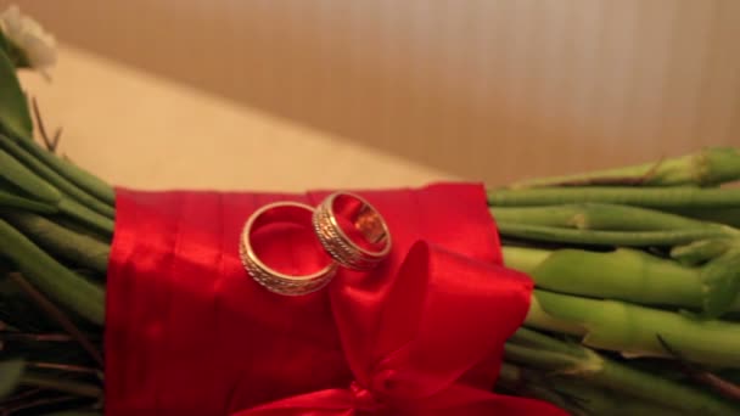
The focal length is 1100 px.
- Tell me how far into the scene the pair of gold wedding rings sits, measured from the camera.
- Around 25.3 cm.
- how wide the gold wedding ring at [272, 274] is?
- Around 2.2 cm.
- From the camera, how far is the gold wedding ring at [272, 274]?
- Around 25.2 cm.
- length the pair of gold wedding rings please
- Around 3.5 cm.
